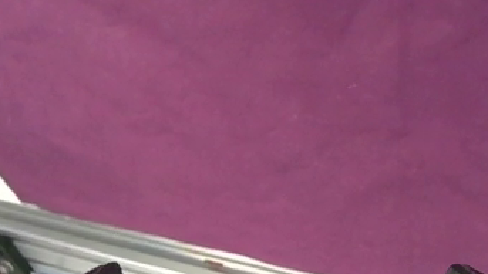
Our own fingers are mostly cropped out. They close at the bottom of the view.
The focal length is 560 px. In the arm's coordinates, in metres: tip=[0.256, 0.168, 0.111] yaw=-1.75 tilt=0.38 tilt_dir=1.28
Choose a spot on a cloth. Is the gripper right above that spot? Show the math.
Cloth: pixel (382, 71)
Spot straight below the gripper: (381, 69)
Gap right in the image ≈ 0.000 m
Gap up in the image ≈ -0.001 m
Image right, in the arm's axes = (cos(yaw), sin(yaw)) = (cos(-1.75), sin(-1.75)) = (-0.178, -0.984)
Image up, in the arm's axes = (-sin(yaw), cos(yaw)) = (0.984, -0.178)
Move = gap right × image right + gap up × image up = 0.000 × (-0.178, -0.984) + (-0.001) × (0.984, -0.178) = (-0.001, 0.000) m
Target = tip + move = (0.256, 0.168) + (-0.001, 0.000) = (0.255, 0.168) m
Length of the move = √((-0.001)² + 0.000²) = 0.001 m
Lined up (within 0.02 m)? 0.001 < 0.02, so yes
